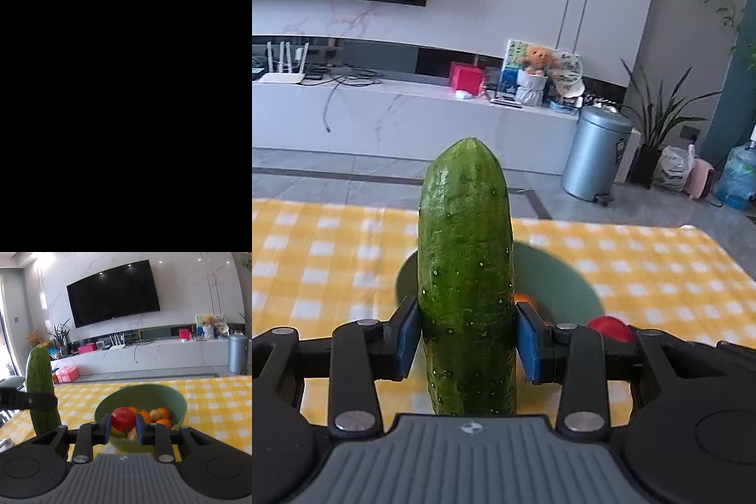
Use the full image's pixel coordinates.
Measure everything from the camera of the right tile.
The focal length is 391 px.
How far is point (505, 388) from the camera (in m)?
0.126
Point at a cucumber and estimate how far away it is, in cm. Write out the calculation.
Location: (465, 279)
Edge pixels: (416, 278), (513, 276)
Apparent span = √((513 − 416)² + (278 − 276)²) = 97 px
True span ≈ 3.2 cm
Distance = focal length × true span / apparent span = 391 × 3.2 / 97 = 12.9 cm
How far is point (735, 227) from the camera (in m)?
1.911
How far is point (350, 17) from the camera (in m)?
1.589
